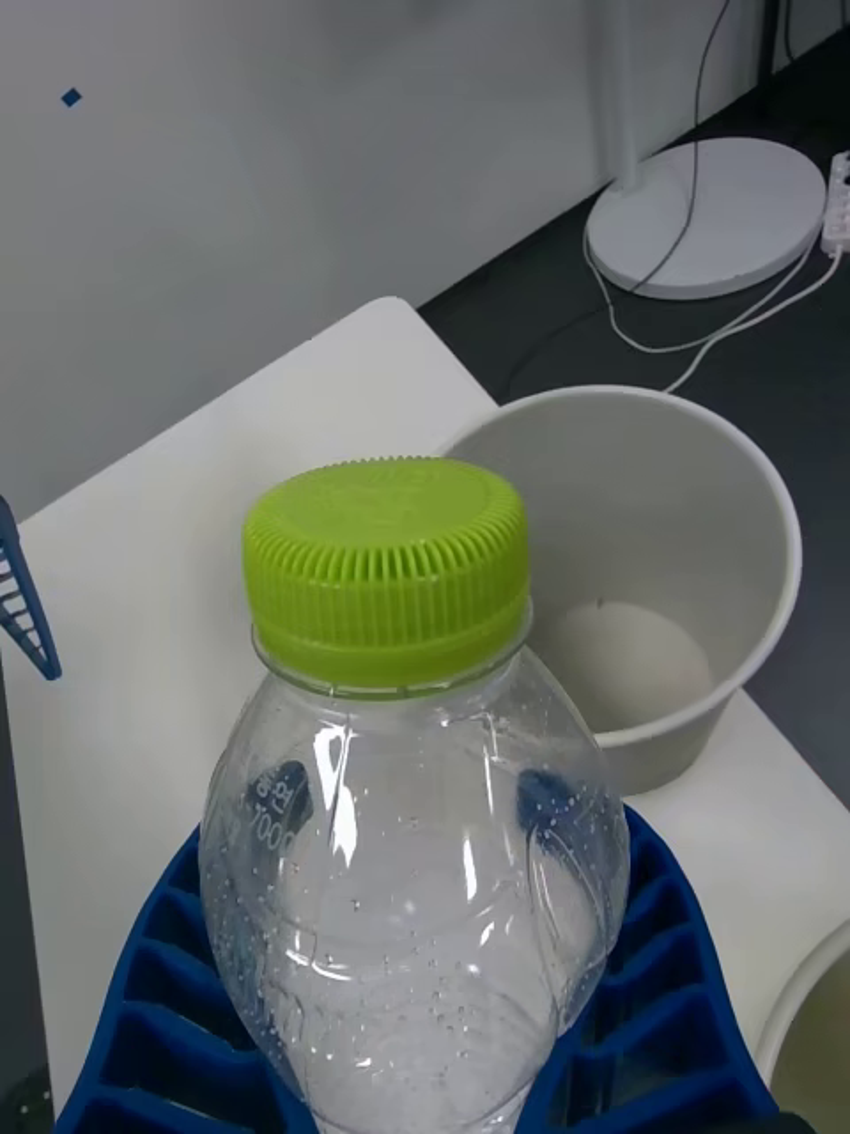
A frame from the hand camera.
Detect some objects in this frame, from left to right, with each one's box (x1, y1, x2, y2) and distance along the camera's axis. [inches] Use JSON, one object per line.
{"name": "white plastic bin", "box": [448, 386, 802, 794], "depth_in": 18.8}
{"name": "white round lamp base", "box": [588, 138, 825, 299], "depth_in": 66.8}

